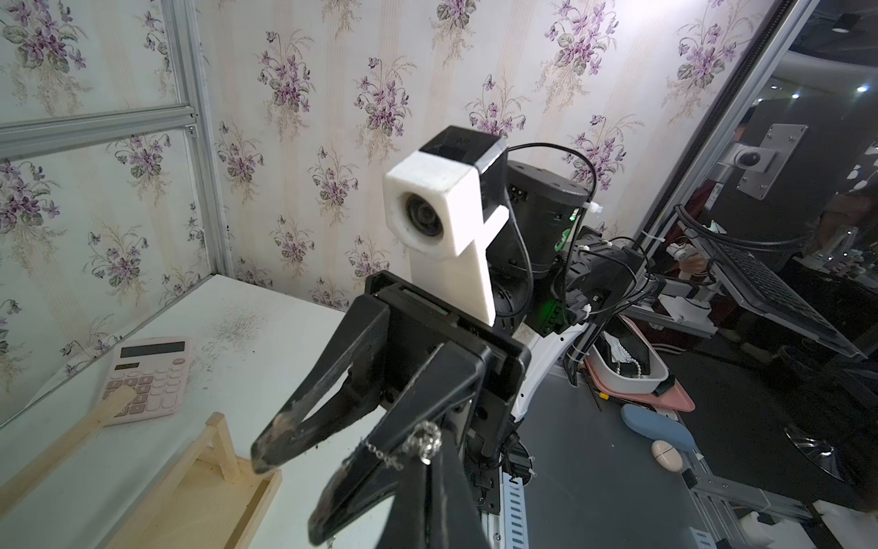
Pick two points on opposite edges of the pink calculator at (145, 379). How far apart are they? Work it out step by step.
Physical size: about 15.2 cm
Edge pixels: (140, 339), (150, 418)
Size in the image = sqrt((150 - 140)^2 + (418 - 339)^2) = 80 px
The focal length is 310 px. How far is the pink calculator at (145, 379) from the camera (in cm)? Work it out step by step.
Depth = focal length * physical size / size in the image = 310 * 15.2 / 80 = 58.9 cm
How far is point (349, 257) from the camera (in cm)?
83.6
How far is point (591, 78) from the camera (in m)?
0.570
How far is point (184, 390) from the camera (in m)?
0.584
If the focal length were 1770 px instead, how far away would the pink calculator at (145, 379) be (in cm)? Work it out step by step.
Depth = focal length * physical size / size in the image = 1770 * 15.2 / 80 = 336.3 cm
